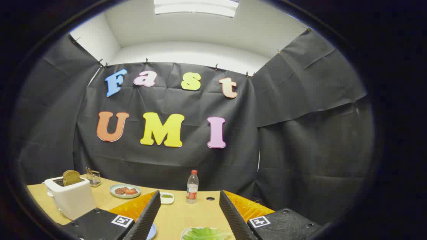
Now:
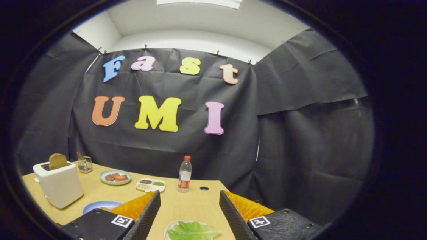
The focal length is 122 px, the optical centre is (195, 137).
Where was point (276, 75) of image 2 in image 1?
[273, 86]
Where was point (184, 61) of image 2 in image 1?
[185, 76]
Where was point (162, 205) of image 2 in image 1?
[174, 216]
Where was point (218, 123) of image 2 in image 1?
[220, 137]
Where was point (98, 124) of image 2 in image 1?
[104, 139]
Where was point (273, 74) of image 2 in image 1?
[270, 85]
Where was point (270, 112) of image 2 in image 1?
[269, 124]
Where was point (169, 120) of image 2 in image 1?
[173, 136]
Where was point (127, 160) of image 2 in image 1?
[134, 174]
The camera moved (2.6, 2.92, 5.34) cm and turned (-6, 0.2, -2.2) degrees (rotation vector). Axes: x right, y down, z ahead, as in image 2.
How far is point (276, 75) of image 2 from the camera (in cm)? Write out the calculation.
In image 1: (273, 86)
Lens distortion: too large to triangulate
Estimated depth ≈ 71.7 cm
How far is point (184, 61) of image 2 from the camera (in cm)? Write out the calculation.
In image 1: (185, 76)
Lens distortion: too large to triangulate
Estimated depth ≈ 93.9 cm
